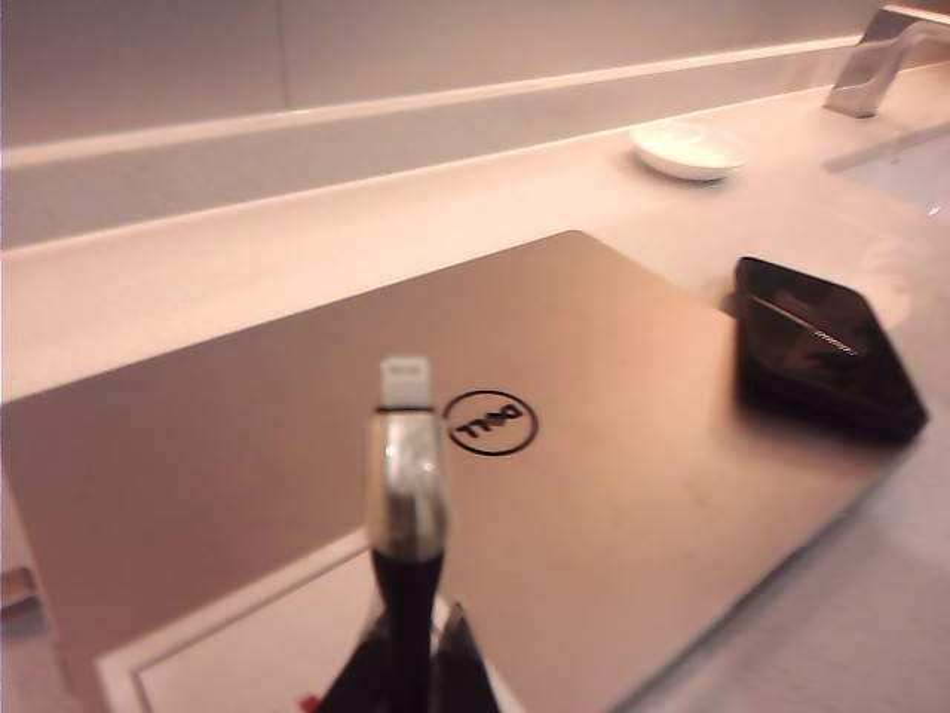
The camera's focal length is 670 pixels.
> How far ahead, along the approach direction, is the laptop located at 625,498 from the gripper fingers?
13.4 centimeters.
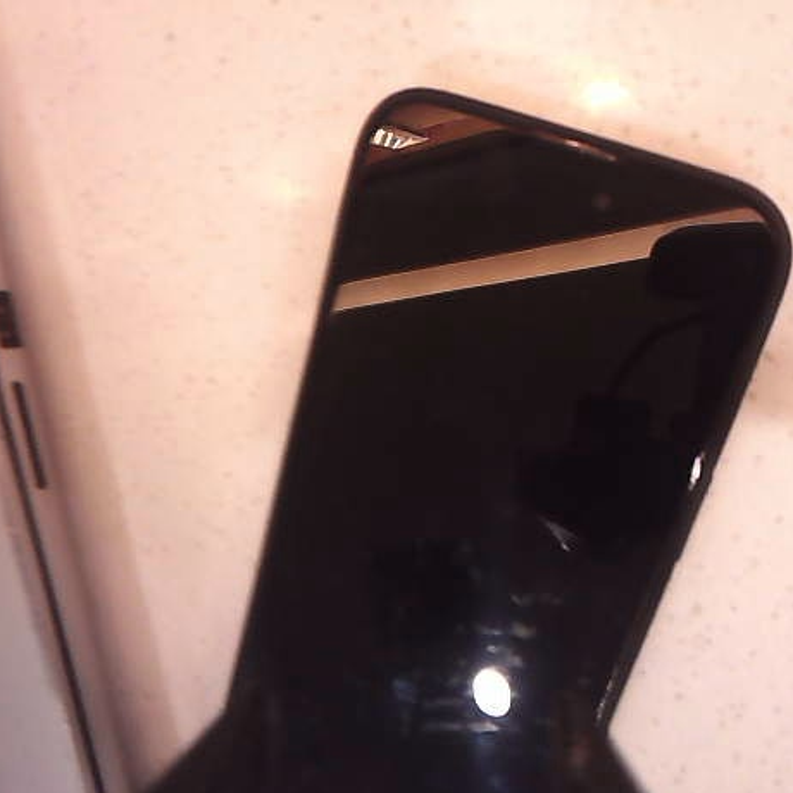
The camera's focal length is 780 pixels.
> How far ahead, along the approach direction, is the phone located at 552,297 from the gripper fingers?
7.0 centimeters.
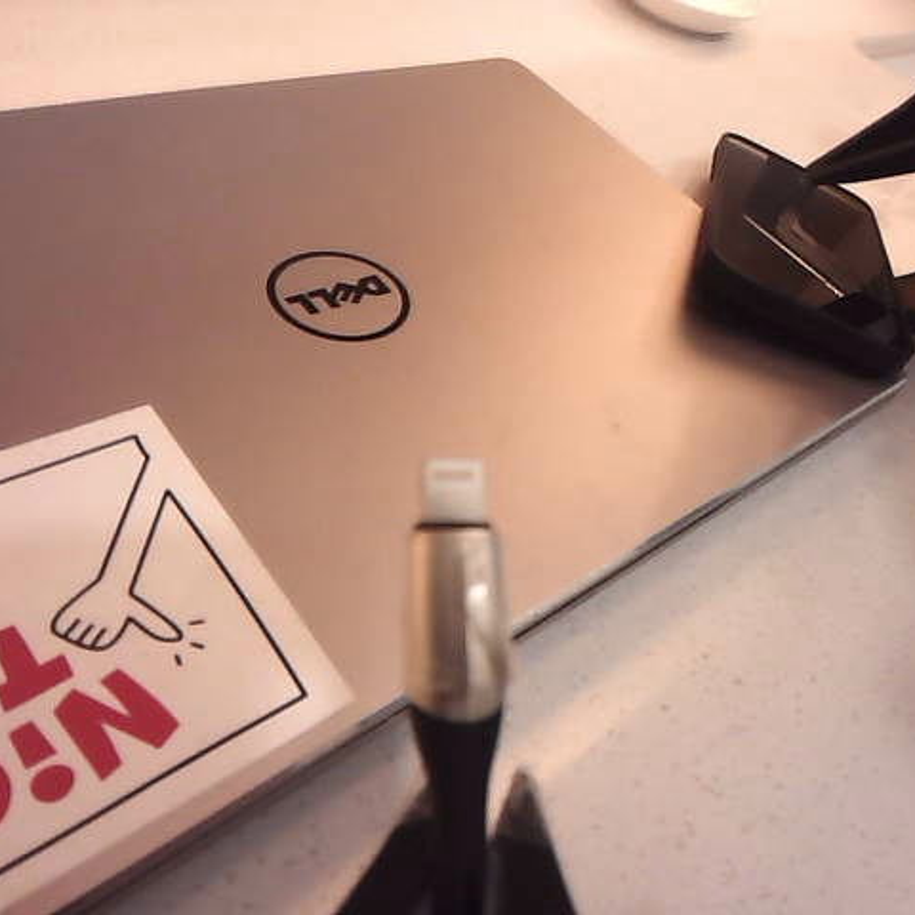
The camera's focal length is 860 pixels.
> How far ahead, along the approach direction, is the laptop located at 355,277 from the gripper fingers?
18.8 centimeters.
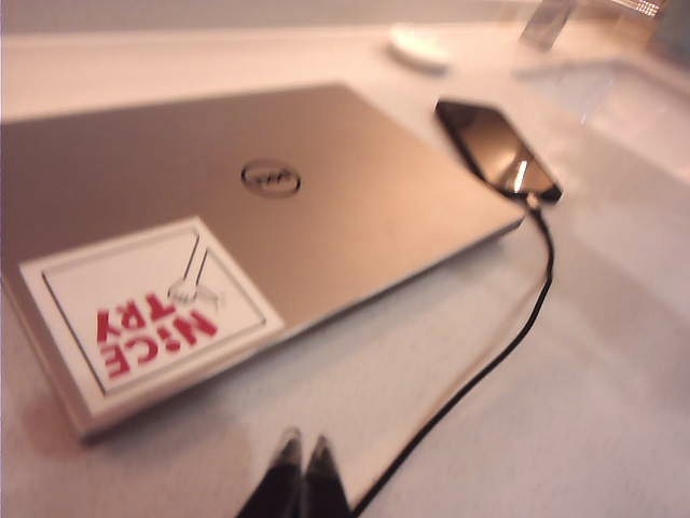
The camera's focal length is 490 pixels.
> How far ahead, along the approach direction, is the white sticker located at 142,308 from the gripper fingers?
12.6 centimeters.
